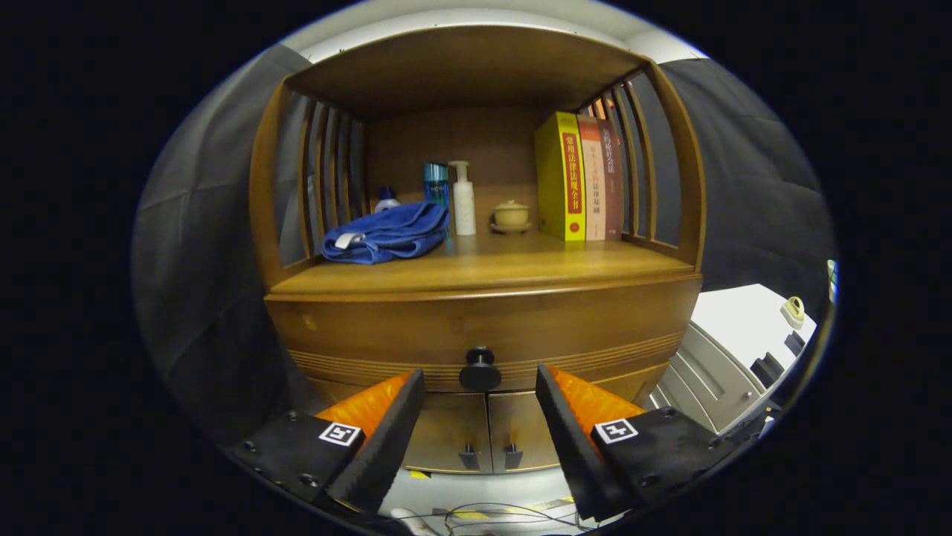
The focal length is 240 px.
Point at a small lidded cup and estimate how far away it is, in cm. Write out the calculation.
Pixel: (511, 216)
Edge pixels: (491, 217), (529, 217)
Apparent size = 529 − 491 = 38 px
True size ≈ 7.6 cm
Depth = focal length × true size ÷ apparent size = 240 × 7.6 ÷ 38 = 48.0 cm
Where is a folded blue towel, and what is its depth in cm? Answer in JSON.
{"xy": [387, 234], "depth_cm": 31.6}
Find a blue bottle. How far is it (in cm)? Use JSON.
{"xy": [436, 184], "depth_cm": 46.9}
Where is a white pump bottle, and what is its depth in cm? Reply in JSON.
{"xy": [463, 199], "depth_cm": 49.6}
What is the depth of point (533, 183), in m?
0.525
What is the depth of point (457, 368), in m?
0.249
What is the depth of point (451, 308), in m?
0.225
